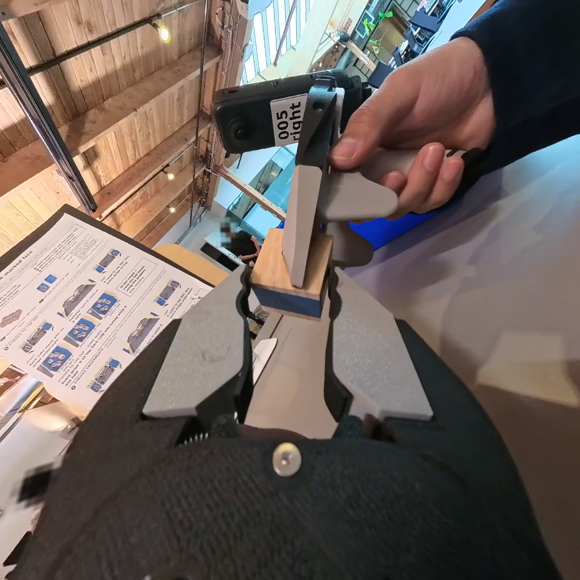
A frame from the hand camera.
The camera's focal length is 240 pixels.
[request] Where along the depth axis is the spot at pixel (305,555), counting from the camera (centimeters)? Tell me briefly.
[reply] 3.8 centimetres from the camera.
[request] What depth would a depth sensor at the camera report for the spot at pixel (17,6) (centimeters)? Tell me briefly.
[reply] 167.2 centimetres.
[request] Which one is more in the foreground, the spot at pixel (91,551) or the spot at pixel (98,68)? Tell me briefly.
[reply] Should be the spot at pixel (91,551).
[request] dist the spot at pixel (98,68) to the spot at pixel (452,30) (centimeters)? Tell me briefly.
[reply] It comes to 346.0 centimetres.
